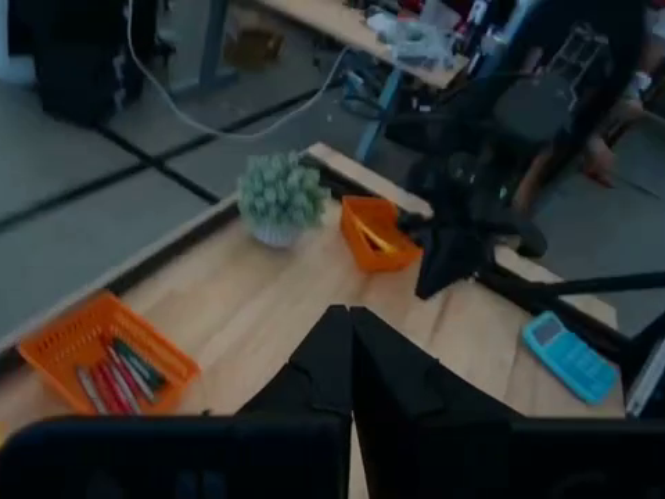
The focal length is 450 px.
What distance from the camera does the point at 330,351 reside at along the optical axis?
0.079 meters

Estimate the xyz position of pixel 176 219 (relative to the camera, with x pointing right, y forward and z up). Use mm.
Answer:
(-697, 1976, 133)

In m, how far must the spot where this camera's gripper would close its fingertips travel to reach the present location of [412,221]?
0.446

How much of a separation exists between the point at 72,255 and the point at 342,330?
180.4 centimetres

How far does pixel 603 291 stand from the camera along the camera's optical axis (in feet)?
2.625

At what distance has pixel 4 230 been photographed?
1.593 m

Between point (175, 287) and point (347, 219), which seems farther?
point (347, 219)

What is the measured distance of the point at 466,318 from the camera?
2.645 feet

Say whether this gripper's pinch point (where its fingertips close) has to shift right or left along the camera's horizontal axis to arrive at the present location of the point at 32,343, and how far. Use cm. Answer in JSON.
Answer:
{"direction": "left", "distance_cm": 31.7}

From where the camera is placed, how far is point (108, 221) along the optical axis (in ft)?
5.969

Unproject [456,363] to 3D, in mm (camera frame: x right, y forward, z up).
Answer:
(194, 712, -180)

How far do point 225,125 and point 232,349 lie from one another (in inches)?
95.77

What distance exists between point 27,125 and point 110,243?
92.6 centimetres

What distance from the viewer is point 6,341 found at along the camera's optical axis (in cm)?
47.9

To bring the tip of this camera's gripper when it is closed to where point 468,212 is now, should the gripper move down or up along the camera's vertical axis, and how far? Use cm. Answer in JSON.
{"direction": "up", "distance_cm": 5.7}

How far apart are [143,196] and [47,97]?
82.9 centimetres

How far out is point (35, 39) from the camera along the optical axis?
2.064 metres

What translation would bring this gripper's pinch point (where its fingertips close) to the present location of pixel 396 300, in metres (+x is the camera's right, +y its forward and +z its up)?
(0.105, 0.667, -0.067)

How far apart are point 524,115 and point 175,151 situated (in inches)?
88.65

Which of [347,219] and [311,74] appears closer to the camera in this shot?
[347,219]

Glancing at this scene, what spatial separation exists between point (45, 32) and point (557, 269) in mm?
3025

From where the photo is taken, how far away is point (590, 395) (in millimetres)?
737

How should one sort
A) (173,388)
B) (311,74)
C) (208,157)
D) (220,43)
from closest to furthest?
(173,388) < (208,157) < (220,43) < (311,74)

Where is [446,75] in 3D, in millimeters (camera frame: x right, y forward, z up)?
(577, 2299, 879)

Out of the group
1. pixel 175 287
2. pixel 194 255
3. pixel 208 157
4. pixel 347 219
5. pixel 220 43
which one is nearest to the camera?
pixel 175 287

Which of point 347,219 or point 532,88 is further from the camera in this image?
point 347,219

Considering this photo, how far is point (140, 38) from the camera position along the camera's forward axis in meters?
2.602
